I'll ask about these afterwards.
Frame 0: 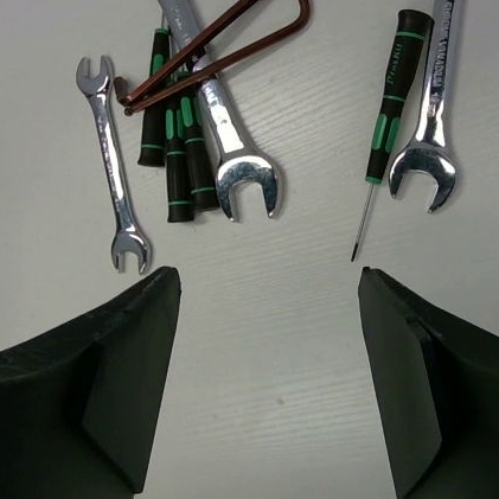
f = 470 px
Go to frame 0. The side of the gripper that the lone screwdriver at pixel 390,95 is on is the right.
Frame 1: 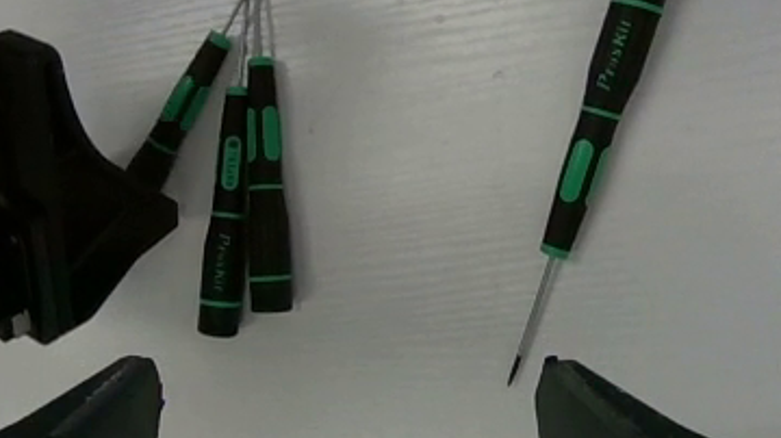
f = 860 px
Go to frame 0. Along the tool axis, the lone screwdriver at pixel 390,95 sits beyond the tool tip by 13.8cm.
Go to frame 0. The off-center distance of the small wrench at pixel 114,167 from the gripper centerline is 11.5cm to the left.
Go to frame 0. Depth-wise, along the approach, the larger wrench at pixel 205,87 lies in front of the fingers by 18.6cm.
